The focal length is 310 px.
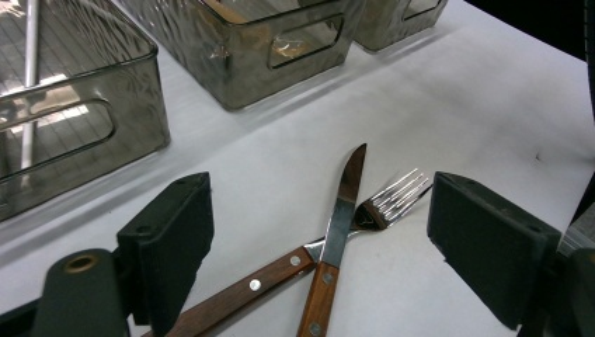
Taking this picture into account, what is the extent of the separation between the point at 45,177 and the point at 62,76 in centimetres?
11.5

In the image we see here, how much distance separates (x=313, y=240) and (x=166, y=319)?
0.13 metres

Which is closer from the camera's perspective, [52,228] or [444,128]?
[52,228]

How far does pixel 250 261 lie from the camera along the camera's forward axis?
0.18 m

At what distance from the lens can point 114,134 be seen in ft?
0.58

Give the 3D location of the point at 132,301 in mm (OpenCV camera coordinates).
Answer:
(-36, 29, 66)

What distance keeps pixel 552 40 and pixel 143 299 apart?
68.2 cm

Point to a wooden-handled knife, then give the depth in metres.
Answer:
(344,204), 0.211 metres

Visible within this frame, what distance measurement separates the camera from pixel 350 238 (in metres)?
0.20

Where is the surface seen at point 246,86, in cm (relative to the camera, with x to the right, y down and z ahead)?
(-4.0, -6.5, 23.8)

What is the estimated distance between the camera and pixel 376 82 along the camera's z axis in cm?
31.5

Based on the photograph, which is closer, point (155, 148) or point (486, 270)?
point (486, 270)

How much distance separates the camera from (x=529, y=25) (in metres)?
0.52

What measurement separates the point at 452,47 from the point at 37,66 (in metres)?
0.44

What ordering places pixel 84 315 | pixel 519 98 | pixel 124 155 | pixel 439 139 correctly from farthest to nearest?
1. pixel 519 98
2. pixel 439 139
3. pixel 124 155
4. pixel 84 315

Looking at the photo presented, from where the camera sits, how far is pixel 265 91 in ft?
0.85

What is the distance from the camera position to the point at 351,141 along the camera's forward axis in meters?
0.26

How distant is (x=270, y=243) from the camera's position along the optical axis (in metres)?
0.19
